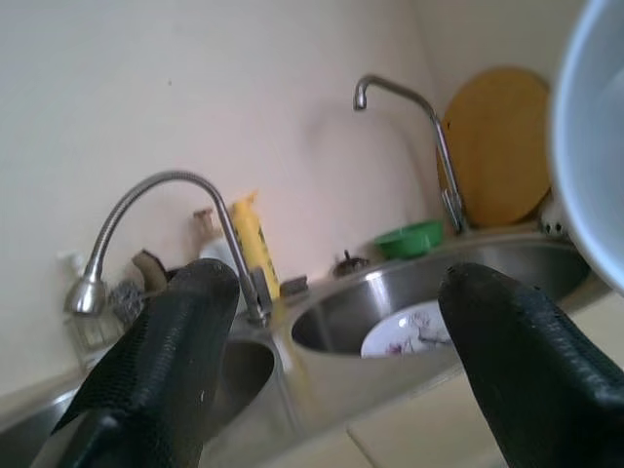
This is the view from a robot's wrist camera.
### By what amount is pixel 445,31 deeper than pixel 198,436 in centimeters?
75.8

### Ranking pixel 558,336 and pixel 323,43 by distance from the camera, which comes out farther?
pixel 323,43

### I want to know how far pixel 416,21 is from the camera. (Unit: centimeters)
89.3

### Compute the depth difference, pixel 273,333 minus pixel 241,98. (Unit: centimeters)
-24.8

